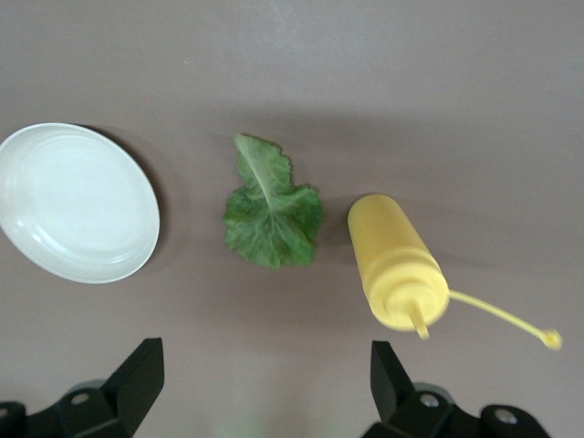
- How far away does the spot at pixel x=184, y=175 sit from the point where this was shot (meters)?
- Roughly 0.414 meters from the viewpoint.
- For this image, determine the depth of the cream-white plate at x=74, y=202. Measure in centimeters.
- Looks like 42.8 centimeters.
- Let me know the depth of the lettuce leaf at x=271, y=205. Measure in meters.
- It's about 0.406 meters away.
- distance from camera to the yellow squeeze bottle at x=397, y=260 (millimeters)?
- Approximately 271 millimeters.
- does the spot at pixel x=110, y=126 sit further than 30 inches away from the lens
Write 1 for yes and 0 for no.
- 0
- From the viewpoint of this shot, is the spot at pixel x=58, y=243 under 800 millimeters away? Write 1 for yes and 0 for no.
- 1
